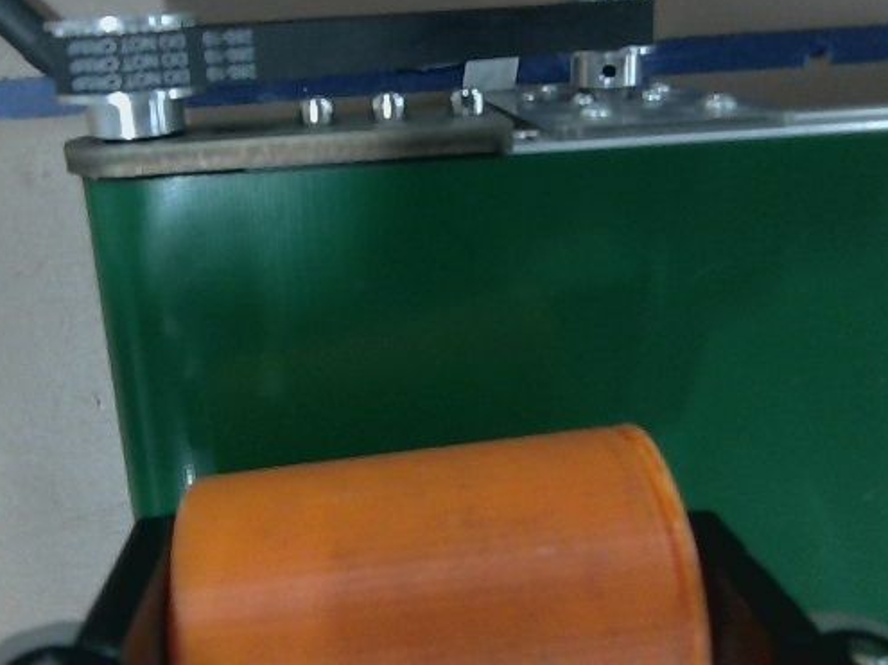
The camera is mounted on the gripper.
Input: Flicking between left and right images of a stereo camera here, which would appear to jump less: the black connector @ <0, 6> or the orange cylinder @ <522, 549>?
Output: the black connector
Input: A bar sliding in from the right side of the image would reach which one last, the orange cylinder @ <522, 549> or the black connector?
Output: the black connector
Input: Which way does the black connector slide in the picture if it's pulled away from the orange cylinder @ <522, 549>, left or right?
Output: left
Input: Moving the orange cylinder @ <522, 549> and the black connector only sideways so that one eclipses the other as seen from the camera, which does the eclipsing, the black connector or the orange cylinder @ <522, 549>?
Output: the orange cylinder
